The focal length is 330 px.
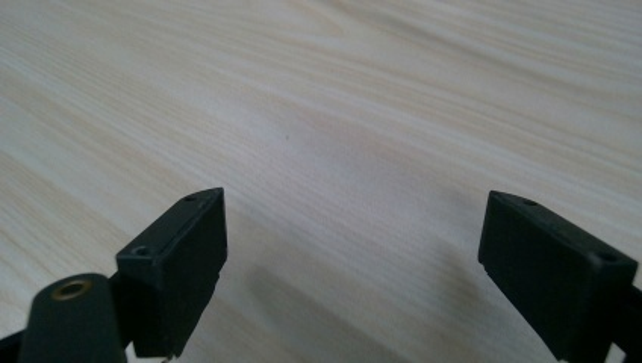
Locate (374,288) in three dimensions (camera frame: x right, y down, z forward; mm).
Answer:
(18, 35, 107)

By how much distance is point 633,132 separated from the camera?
0.13 m

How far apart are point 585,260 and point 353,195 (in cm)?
7.3

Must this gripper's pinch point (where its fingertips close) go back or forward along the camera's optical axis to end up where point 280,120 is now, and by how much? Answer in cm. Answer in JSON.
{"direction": "forward", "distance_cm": 2.8}

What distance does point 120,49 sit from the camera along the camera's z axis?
0.543 ft

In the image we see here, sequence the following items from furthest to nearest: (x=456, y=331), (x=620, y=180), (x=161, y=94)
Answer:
(x=161, y=94) > (x=620, y=180) > (x=456, y=331)

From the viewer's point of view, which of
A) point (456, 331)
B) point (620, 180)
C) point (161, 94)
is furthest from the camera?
point (161, 94)

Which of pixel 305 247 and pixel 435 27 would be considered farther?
pixel 435 27

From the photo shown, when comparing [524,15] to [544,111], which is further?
[524,15]

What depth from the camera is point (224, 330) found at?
103 mm

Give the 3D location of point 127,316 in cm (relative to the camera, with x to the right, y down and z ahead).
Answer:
(-3.7, 2.6, 6.3)

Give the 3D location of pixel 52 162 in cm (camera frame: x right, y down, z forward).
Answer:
(-11.1, -0.8, 13.5)

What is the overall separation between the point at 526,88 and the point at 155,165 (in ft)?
0.53

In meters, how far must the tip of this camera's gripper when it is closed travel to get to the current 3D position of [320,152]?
0.03

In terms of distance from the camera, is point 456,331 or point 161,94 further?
point 161,94

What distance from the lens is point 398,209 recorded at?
0.391 ft

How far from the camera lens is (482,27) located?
0.536 feet

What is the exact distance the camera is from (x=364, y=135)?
13.5cm

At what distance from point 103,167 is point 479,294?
5.81 inches

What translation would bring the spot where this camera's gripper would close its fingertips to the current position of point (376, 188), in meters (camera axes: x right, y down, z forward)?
(0.012, -0.004, 0.011)

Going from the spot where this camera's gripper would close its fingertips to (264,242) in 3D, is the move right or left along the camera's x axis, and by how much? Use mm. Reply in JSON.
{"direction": "left", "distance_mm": 29}

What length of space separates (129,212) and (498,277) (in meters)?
0.13

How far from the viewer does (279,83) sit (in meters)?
0.15

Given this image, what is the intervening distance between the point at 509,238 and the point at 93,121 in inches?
6.49

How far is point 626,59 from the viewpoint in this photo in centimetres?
15.0

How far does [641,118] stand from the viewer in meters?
0.13

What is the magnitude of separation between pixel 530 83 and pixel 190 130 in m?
0.15
